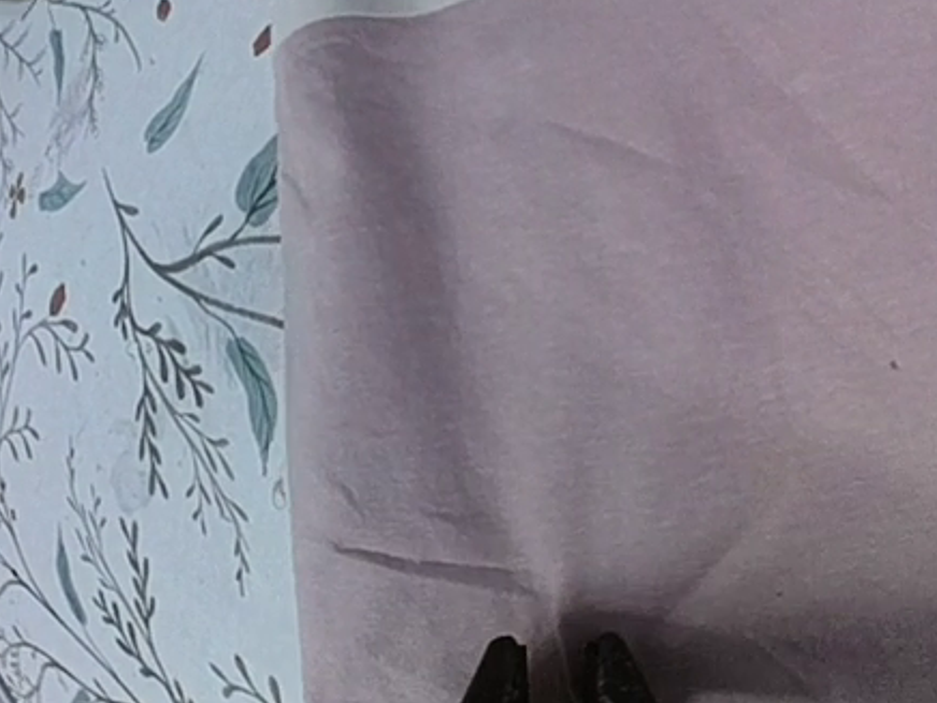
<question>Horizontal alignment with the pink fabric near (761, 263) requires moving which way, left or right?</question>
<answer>Right, judging by the image.</answer>
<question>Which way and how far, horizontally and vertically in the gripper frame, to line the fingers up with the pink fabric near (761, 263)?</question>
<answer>Move the gripper 0.026 m right and 0.051 m up.</answer>
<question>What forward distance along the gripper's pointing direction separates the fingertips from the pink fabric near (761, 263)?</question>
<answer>I'd say 0.022 m.</answer>
